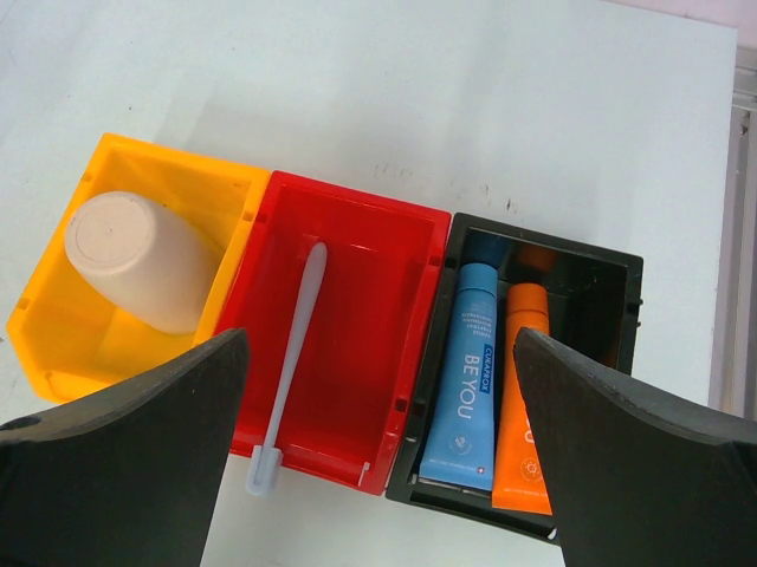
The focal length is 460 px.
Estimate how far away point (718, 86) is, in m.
0.41
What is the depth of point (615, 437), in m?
0.09
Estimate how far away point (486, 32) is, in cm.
42.8
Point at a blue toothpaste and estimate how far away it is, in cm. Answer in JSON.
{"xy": [458, 455], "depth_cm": 28.1}
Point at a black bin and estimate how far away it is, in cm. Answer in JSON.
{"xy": [593, 282], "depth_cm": 31.3}
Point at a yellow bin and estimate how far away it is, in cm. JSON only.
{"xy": [77, 345], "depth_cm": 32.0}
